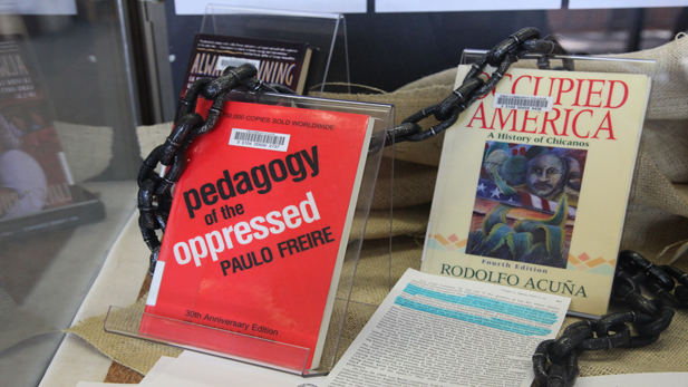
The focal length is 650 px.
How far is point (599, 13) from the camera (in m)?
0.78
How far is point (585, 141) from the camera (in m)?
0.59
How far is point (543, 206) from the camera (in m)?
0.60
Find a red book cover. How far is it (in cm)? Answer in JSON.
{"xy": [260, 229], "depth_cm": 51.0}
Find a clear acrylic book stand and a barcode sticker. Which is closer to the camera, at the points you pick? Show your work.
Clear acrylic book stand: at (345, 282), depth ≈ 50.4 cm
Barcode sticker: at (522, 103), depth ≈ 60.4 cm
Comparison: 50.4 < 60.4
Closer to the camera: clear acrylic book stand
